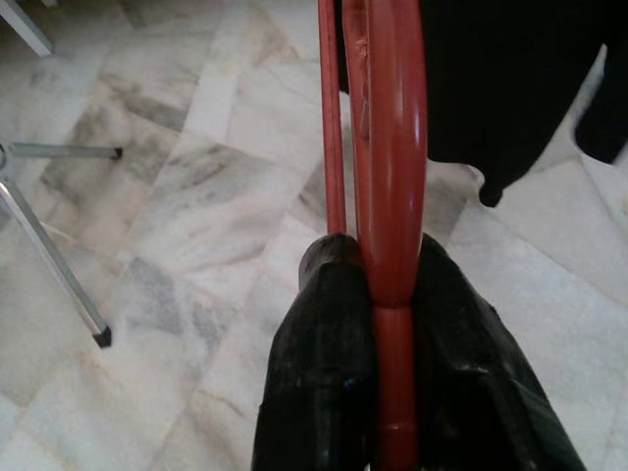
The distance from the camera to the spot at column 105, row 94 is 107.7 cm.
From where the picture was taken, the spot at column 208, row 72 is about 105.8 cm away.
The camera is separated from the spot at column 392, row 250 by 6.3 cm.
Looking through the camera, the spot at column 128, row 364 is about 75.4 cm away.
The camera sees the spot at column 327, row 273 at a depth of 6.7 cm.
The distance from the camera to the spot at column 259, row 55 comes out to 105.7 cm.
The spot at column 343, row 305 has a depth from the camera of 6.1 cm.
